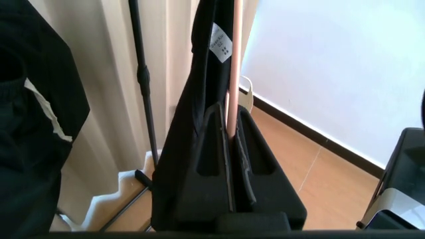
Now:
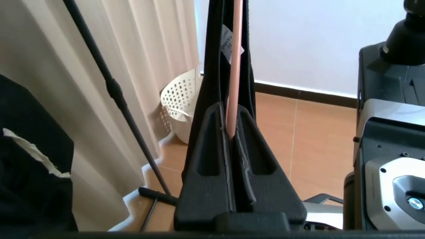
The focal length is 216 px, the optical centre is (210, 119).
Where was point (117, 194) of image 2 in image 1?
[115, 168]
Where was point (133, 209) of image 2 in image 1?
[123, 187]
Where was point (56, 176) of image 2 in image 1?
[58, 137]
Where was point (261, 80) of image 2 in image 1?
[293, 114]
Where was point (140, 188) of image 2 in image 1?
[137, 170]
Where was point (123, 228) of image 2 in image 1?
[108, 200]
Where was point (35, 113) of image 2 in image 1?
[67, 72]
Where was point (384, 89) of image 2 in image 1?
[412, 182]
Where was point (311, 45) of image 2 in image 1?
[355, 99]
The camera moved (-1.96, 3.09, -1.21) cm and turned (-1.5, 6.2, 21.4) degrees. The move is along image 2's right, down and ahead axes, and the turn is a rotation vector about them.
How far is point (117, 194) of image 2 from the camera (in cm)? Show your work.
Same point in image 1: (115, 168)
Lens distortion: small
Without the rotation = (115, 168) rotated by (1.5, -6.2, -21.4) degrees = (112, 201)
Parallax in y = 201 - 194 = 7 px, too small to triangulate
Depth ≈ 109.4 cm
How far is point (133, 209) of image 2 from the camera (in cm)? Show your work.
Same point in image 1: (123, 187)
Lens distortion: small
Without the rotation = (123, 187) rotated by (1.5, -6.2, -21.4) degrees = (128, 216)
Parallax in y = 216 - 209 = 7 px, too small to triangulate
Depth ≈ 119.5 cm
